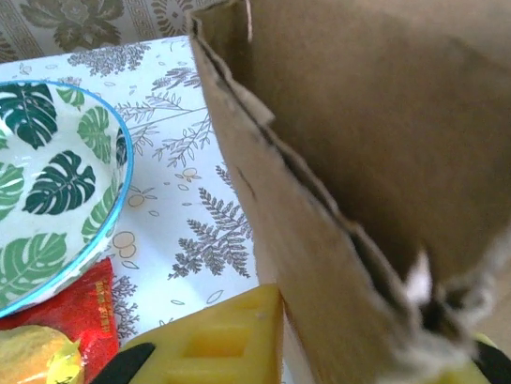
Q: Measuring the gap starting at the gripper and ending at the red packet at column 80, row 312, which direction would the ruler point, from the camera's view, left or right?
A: left
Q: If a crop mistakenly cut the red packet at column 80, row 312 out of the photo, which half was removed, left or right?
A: left
